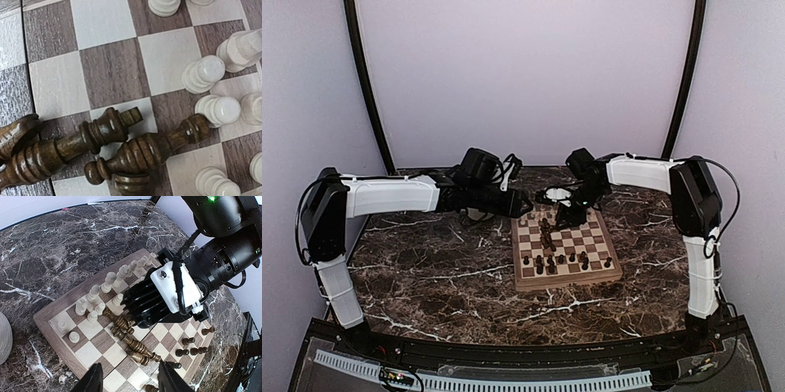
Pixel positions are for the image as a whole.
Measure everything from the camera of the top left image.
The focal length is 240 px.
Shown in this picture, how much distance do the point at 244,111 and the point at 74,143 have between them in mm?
82

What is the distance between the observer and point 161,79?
0.384 feet

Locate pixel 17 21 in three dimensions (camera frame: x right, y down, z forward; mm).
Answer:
(-63, -42, 120)

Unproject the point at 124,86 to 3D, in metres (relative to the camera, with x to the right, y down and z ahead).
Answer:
(-0.003, -0.006, 0.117)

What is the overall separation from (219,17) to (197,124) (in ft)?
0.197

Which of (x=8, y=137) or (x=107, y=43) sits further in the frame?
(x=107, y=43)

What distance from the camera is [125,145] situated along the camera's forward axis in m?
0.103

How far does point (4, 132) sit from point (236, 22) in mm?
129

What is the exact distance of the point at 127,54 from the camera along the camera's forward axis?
11.8cm

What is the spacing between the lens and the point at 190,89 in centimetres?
11.1

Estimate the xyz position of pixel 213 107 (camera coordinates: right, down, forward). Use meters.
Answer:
(0.033, 0.004, 0.094)

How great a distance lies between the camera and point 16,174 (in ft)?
0.320

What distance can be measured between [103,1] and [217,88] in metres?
0.074

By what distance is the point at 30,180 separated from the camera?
3.92 inches

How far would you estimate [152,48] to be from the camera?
118mm

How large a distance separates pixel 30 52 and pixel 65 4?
0.032 meters

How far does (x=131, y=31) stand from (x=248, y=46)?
0.191 ft

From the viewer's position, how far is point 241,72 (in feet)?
0.384

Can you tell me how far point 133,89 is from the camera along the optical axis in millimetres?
117

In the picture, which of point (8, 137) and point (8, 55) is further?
point (8, 55)
